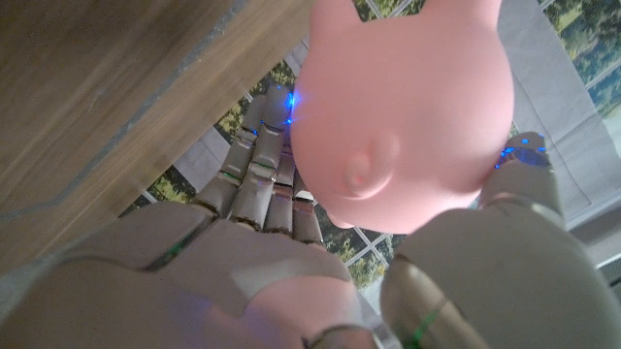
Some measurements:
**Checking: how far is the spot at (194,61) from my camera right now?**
Its depth is about 266 mm.

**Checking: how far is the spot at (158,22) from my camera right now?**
Its depth is about 187 mm.

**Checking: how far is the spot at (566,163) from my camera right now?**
Its depth is about 529 mm.

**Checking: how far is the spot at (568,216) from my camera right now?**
Its depth is about 559 mm.

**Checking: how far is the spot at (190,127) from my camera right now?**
Its depth is about 428 mm.

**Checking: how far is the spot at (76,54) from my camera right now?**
Its depth is about 160 mm.

